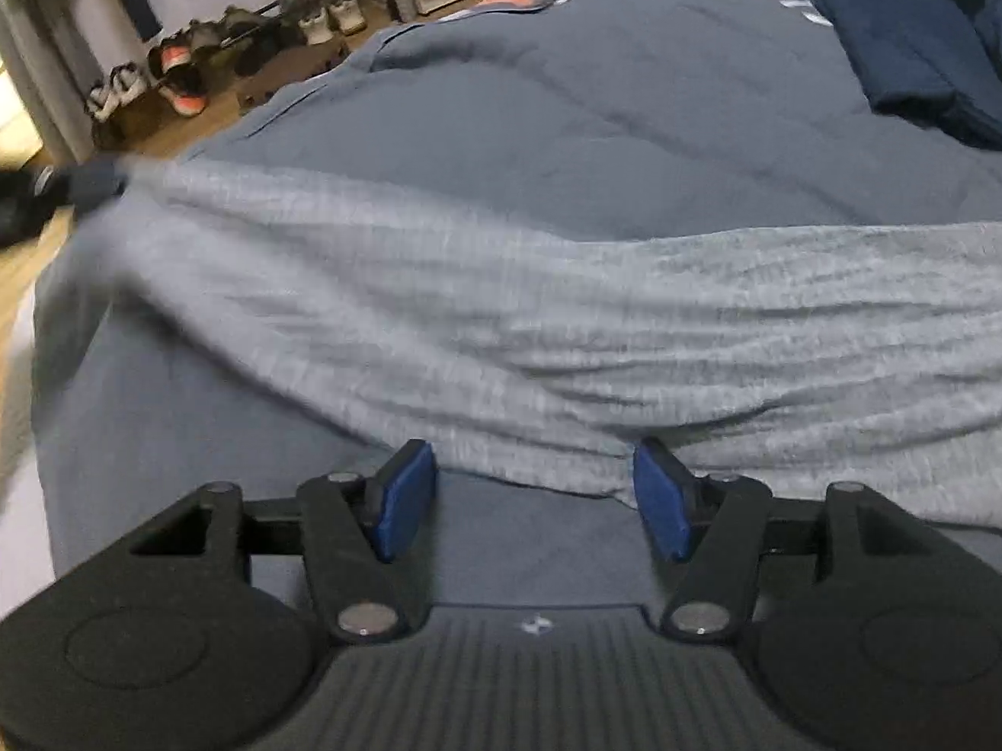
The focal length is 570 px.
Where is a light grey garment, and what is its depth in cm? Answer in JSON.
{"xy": [970, 369], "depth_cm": 13.1}
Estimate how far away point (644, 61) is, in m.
0.278
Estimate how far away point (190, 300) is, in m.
0.171
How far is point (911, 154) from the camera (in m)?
0.207
